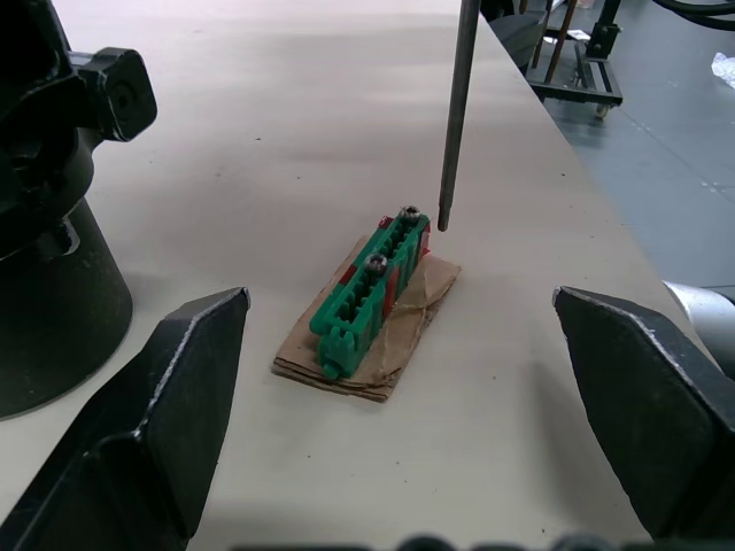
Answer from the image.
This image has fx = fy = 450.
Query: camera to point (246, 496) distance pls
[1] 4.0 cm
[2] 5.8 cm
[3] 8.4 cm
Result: [3]
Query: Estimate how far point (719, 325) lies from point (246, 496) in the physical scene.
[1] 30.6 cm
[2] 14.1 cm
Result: [1]
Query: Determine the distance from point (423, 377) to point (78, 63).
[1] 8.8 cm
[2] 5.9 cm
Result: [1]
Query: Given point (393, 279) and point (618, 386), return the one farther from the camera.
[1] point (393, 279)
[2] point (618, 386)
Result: [1]
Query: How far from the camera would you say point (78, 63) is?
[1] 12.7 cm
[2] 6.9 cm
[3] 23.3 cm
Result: [2]
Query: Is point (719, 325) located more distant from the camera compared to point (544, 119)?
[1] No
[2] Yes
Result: [2]
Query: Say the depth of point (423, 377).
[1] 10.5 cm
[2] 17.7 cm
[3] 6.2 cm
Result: [1]
